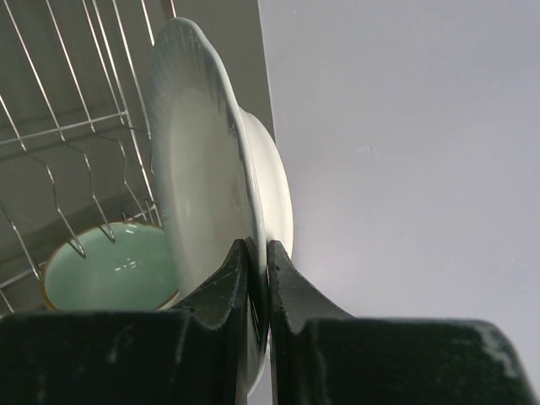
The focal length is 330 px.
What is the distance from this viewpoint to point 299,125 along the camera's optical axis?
568mm

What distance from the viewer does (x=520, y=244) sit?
0.45m

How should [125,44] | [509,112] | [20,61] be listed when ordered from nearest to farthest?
[20,61] → [125,44] → [509,112]

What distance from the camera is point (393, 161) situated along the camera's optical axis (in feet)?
1.65

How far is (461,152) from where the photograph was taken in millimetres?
444

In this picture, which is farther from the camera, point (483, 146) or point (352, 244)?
point (352, 244)

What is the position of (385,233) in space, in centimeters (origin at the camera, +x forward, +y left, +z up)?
(56.3, -19.6, -4.8)

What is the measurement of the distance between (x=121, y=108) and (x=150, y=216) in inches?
5.04

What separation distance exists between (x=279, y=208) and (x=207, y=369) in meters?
0.12

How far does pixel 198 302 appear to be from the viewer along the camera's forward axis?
0.08m

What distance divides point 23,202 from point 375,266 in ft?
1.74

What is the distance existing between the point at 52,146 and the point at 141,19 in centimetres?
17.0

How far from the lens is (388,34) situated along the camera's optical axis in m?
0.43

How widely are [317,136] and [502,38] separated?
272 millimetres

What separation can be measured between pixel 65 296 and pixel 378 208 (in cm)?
45.3

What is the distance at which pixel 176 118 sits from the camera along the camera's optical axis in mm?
211

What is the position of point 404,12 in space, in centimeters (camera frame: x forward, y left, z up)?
(41.1, -16.9, 24.3)

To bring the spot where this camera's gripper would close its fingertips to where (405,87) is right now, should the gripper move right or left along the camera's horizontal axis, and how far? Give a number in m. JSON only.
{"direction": "right", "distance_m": 0.189}

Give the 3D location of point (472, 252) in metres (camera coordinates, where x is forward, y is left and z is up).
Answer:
(0.493, -0.304, -0.071)

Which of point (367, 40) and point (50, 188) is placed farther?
point (367, 40)

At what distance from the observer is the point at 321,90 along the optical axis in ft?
1.70

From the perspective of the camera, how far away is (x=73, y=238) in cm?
31.0

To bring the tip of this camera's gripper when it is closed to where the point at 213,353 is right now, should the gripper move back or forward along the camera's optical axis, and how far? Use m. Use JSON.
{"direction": "back", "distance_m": 0.108}

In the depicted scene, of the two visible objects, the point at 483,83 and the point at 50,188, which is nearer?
the point at 50,188

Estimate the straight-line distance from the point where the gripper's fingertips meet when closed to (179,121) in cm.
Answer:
11.1

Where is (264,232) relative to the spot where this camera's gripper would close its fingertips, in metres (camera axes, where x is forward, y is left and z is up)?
(-0.027, -0.002, 0.010)

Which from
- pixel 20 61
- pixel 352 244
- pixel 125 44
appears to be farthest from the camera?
pixel 352 244
